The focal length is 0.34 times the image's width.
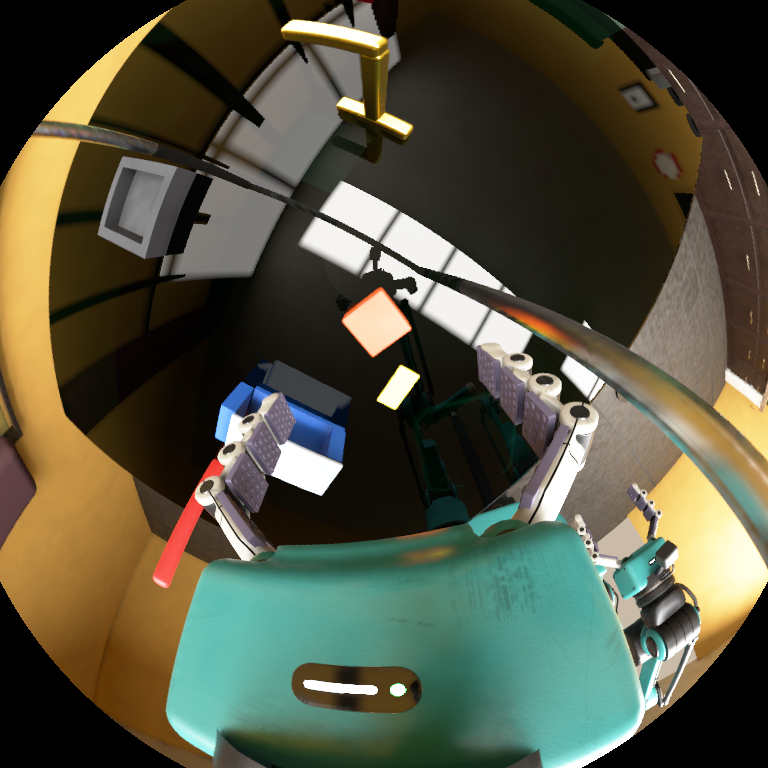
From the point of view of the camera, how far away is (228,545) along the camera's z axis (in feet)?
6.811

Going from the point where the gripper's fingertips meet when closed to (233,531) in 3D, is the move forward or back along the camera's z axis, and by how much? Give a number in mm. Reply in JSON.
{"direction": "back", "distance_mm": 86}

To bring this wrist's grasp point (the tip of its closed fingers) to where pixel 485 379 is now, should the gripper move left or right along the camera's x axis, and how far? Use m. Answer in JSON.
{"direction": "right", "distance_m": 0.058}

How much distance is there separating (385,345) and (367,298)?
0.181ft

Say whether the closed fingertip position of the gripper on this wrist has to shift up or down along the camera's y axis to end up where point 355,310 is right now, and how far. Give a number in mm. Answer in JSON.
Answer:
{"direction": "up", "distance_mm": 78}

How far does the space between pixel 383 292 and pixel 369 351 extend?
6.7cm

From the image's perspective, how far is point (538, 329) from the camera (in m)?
0.137

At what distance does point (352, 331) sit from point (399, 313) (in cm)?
5.4

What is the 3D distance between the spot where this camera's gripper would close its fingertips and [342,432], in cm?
22.8

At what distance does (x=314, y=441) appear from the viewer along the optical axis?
0.370 m

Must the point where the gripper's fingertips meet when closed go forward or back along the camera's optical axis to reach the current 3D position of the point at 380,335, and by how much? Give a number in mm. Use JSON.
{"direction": "forward", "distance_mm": 128}

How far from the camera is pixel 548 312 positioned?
0.132 metres

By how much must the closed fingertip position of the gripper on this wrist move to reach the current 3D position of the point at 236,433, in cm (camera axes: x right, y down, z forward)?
(-17.3, 5.8, 12.2)

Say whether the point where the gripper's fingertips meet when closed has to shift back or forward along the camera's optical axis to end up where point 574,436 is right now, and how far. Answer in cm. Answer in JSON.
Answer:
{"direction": "back", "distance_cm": 8.3}

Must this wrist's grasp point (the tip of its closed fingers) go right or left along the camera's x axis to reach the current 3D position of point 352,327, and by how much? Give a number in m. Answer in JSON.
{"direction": "left", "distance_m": 0.032}

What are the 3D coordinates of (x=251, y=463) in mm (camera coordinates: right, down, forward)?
(-59, 36, 103)

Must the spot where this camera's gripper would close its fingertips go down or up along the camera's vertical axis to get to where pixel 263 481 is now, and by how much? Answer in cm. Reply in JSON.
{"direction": "down", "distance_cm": 4.5}

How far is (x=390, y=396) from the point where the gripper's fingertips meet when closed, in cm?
19.6

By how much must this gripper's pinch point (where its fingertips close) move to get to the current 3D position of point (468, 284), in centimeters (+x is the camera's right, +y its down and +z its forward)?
(9.4, -10.9, 11.0)

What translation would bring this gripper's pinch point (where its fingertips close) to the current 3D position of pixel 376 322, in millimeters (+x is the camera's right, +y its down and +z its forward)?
(-6, -66, 121)
